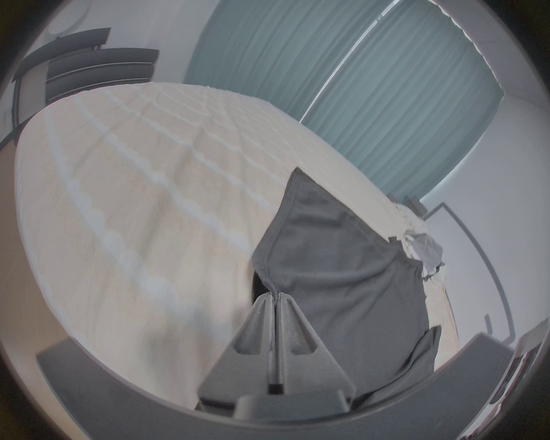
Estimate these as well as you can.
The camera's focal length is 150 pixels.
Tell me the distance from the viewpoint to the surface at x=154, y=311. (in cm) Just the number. 7.3
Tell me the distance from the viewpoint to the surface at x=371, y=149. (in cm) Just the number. 130.2
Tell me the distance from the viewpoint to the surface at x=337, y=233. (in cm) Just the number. 24.5
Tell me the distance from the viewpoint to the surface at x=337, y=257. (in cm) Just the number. 20.0
